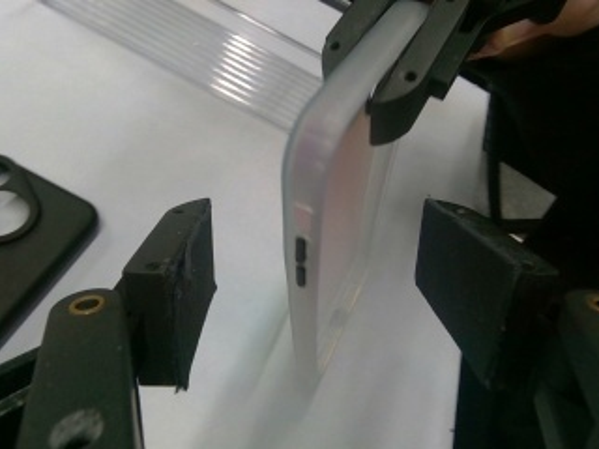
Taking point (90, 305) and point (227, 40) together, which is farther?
point (227, 40)

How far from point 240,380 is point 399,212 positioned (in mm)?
185

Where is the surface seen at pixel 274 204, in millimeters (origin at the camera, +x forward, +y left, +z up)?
(285, 18, 14)

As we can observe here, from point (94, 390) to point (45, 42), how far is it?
0.328 metres

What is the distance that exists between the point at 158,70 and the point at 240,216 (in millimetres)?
146

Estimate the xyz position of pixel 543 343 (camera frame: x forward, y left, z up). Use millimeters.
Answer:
(71, -41, -20)

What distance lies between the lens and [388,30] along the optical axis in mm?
111

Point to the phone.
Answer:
[328, 204]

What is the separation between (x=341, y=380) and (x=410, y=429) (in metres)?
0.047

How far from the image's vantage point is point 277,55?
383 millimetres

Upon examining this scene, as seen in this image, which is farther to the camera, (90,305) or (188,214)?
(188,214)

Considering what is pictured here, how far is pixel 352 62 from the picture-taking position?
0.109 meters

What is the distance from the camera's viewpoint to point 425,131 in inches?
15.91

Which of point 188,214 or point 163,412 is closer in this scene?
point 188,214

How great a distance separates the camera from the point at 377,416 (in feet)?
0.751

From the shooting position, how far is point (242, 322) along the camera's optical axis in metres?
0.229

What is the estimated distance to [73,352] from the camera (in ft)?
0.192

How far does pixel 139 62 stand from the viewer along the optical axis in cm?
31.3
